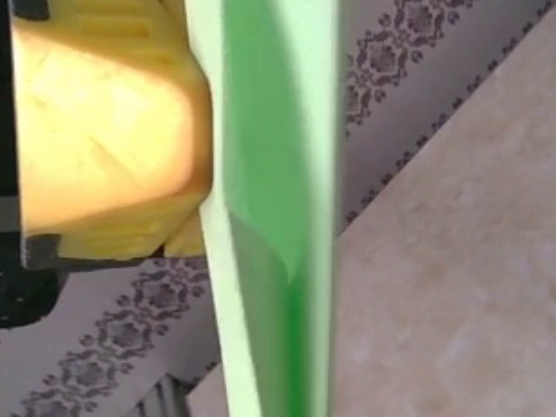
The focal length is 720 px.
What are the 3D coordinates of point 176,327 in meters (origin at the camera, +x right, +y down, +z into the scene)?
(-0.113, 0.132, 0.801)

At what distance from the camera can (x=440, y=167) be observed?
683 millimetres

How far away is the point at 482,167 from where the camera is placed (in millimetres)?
633

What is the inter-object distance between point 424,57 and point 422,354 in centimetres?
38.3

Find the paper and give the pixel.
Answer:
(268, 24)

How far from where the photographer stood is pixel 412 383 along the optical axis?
52.0 cm

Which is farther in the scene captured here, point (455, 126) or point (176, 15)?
point (455, 126)

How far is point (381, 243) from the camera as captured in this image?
2.203 ft

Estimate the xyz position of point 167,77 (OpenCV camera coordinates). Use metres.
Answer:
(-0.015, -0.018, 0.096)

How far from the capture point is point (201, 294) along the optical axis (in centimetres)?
79.5

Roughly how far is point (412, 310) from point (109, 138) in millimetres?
500

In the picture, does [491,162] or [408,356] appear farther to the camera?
[491,162]

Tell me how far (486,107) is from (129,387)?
49.0 cm

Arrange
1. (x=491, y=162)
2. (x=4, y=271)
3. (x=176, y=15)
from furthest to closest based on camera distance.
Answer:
(x=491, y=162)
(x=4, y=271)
(x=176, y=15)

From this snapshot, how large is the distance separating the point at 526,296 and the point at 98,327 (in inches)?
18.46

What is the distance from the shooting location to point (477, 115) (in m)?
0.695

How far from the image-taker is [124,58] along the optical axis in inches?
3.88

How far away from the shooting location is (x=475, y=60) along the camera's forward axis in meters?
0.806
